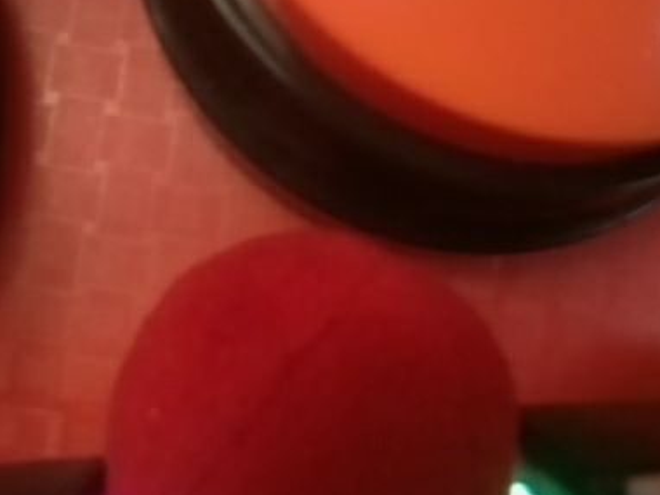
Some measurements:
Does the camera see the spot at pixel (631, 299) at a greater distance than the orange button @ (525, 23)?
=> Yes
does the spot at pixel (77, 339) exceed 10 centimetres in distance from the camera
=> No
Taking the spot at pixel (497, 70) as the closer one, how much farther is the spot at pixel (587, 252)? Roughly is fine. Spell it out.
=> Four centimetres
